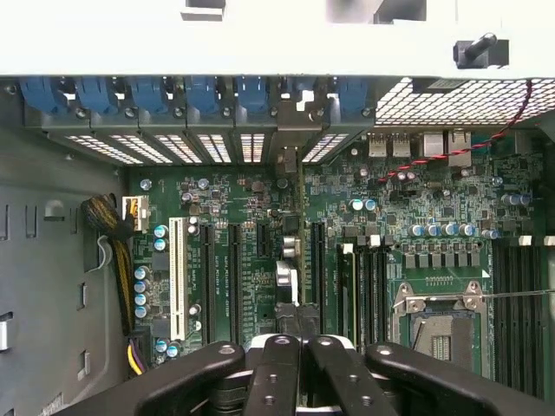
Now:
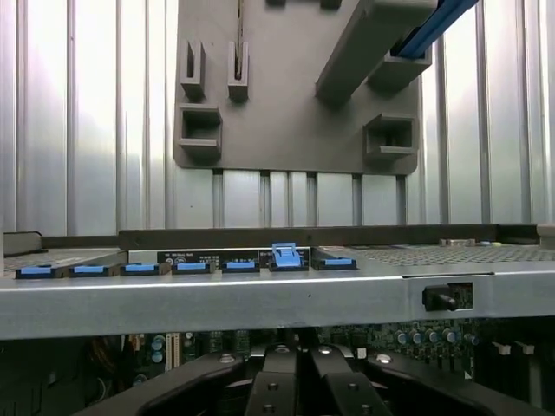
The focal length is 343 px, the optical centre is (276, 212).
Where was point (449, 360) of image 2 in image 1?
[466, 256]
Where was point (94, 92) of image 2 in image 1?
out of view
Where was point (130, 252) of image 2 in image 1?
hidden
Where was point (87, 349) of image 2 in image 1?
[85, 204]
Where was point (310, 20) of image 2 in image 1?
out of view
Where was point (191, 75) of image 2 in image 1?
out of view
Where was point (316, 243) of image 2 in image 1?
hidden
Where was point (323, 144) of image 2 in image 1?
hidden
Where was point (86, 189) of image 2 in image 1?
hidden
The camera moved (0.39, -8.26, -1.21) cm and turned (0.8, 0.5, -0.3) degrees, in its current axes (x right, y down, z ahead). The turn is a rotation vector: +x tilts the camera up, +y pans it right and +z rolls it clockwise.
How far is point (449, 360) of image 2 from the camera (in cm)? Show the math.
Match in image 1: (466, 256)
Lens distortion: small
With the camera's turn undone = (466, 256) rotated by (-0.8, -0.5, 0.3) degrees = (462, 262)
Parallax in y = 262 − 360 = -98 px
Pixels from centre = 262 − 212 = 50 px
Depth = (focal length × move down − pixels from centre × move ahead) ÷ parallax = (343 × (-8.26) − 50 × (-1.21)) ÷ (-98) = (-2833.18 − (-60.5)) ÷ (-98) = -2772.68 ÷ (-98) = 28.3 cm
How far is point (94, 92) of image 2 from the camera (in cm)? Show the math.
Match in image 1: out of view, so can't triangulate
Depth ≈ 28.6 cm
